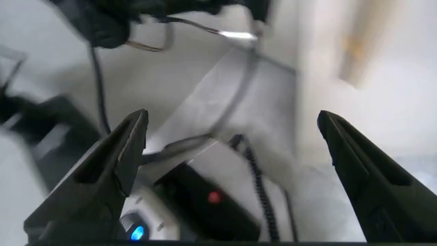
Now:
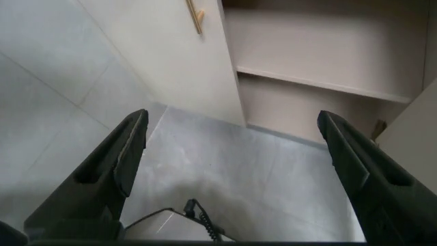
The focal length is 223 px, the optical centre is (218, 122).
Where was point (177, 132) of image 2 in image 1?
[236, 74]
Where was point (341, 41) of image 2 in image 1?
out of view
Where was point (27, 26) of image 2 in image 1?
out of view
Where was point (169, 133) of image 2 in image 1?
[228, 73]
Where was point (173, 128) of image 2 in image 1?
[233, 68]
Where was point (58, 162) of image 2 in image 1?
[122, 66]
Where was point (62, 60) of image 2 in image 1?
out of view
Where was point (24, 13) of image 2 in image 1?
out of view
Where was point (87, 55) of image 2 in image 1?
out of view
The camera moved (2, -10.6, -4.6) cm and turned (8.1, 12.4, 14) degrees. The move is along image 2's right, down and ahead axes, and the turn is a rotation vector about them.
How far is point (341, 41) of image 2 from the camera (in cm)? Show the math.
Match in image 1: out of view, so can't triangulate
Depth by eye ≈ 55.8 cm
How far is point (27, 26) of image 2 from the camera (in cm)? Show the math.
Match in image 1: out of view, so can't triangulate
Depth by eye ≈ 47.5 cm
